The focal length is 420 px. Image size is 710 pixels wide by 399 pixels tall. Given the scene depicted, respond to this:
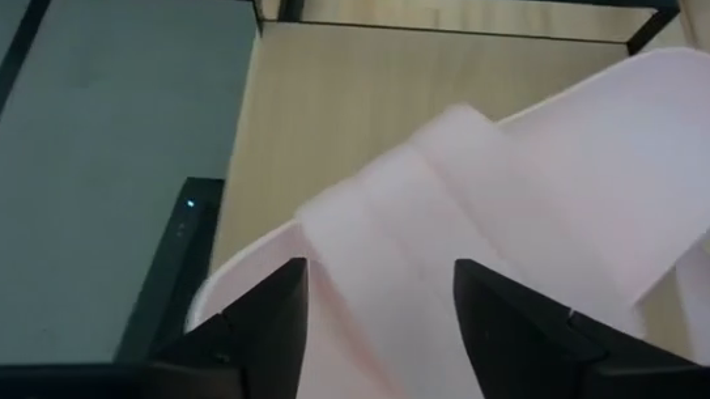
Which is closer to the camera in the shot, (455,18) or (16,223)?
(455,18)

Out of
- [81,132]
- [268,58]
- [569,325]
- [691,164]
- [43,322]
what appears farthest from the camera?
[81,132]

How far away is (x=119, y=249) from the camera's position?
1124mm

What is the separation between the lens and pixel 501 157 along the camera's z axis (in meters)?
0.193

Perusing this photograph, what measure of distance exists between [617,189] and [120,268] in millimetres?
1197

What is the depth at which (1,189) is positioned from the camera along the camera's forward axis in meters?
1.161

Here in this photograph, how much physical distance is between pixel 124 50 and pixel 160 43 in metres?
0.112

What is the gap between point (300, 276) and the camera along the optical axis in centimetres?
9.3

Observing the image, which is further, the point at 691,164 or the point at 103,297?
the point at 103,297

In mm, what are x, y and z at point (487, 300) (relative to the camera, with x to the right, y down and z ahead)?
(27, 20, 85)

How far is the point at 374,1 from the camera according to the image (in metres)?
0.414

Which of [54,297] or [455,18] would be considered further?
[54,297]

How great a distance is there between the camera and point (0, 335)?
1035 millimetres

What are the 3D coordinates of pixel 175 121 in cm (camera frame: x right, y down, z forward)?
(-54.3, -23.7, 126.8)

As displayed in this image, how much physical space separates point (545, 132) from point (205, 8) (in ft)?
4.853

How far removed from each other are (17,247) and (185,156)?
0.503 metres

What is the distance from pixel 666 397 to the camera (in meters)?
0.045

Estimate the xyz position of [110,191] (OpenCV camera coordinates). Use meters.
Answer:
(-0.695, -0.022, 1.179)

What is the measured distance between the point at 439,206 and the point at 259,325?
13.1 cm

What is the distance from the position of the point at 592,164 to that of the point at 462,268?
0.129 metres

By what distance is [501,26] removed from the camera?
1.360 feet

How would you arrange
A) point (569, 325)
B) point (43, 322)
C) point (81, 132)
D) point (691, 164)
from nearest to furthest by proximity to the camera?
point (569, 325) → point (691, 164) → point (43, 322) → point (81, 132)

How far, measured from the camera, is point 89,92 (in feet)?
4.199
